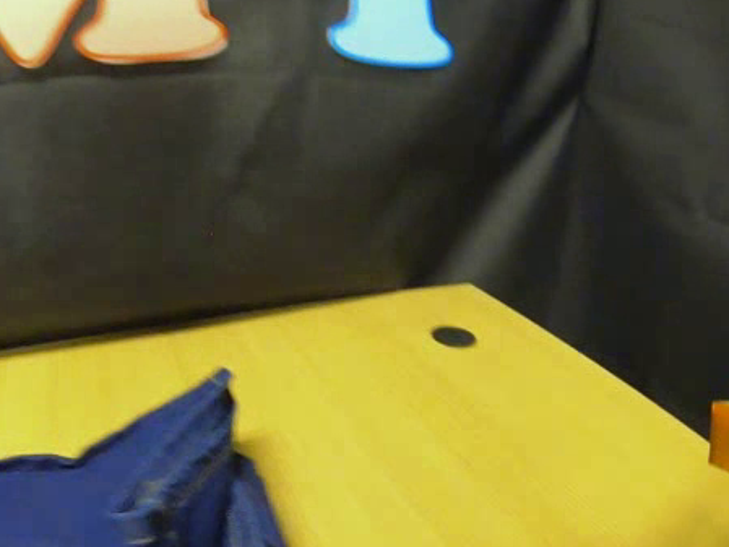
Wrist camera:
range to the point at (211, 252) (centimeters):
49.3
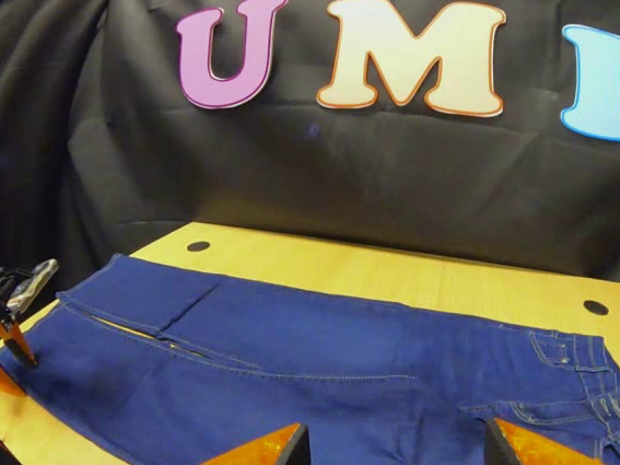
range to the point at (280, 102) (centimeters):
68.1
